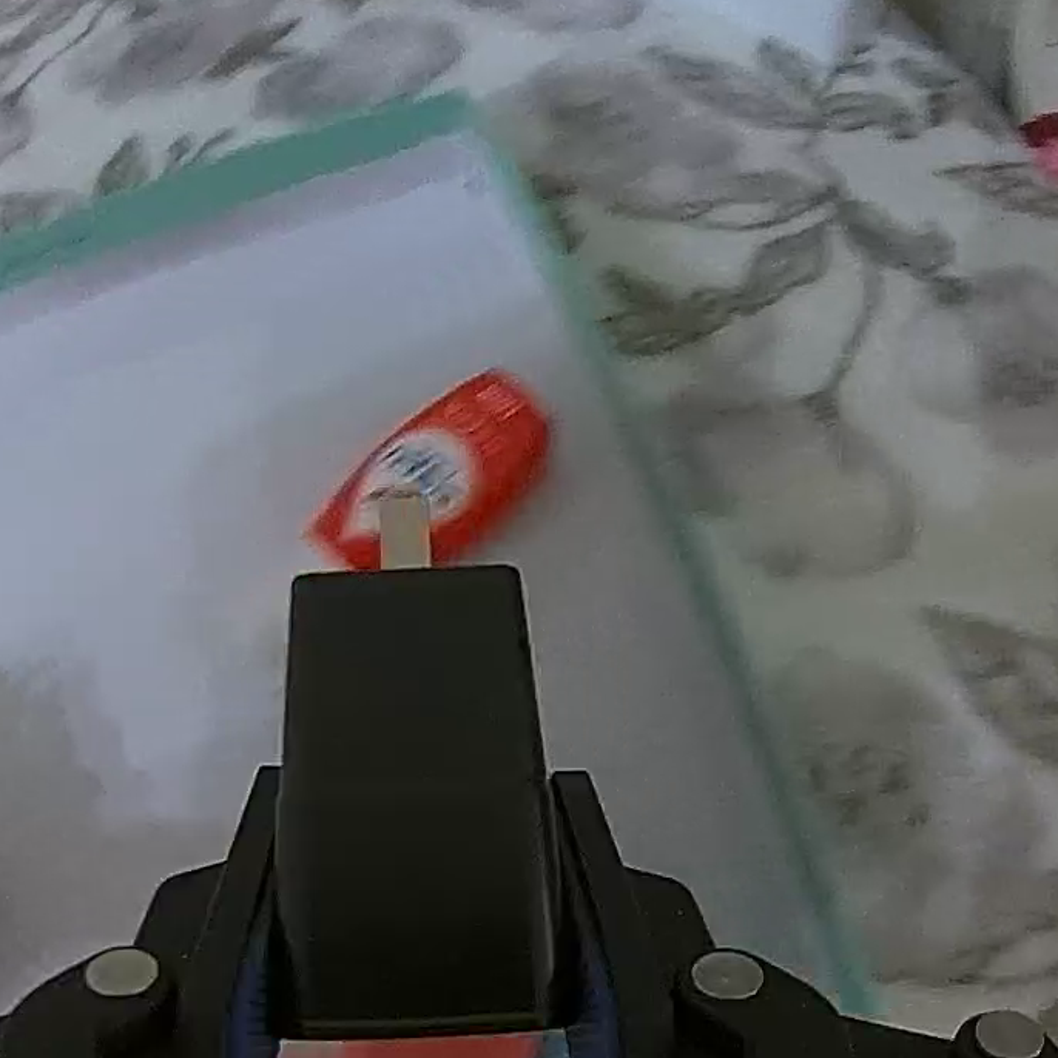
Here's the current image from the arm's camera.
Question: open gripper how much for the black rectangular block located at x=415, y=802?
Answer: It's about 28 millimeters across.

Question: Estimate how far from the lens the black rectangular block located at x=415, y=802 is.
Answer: I'd estimate 92 millimeters.

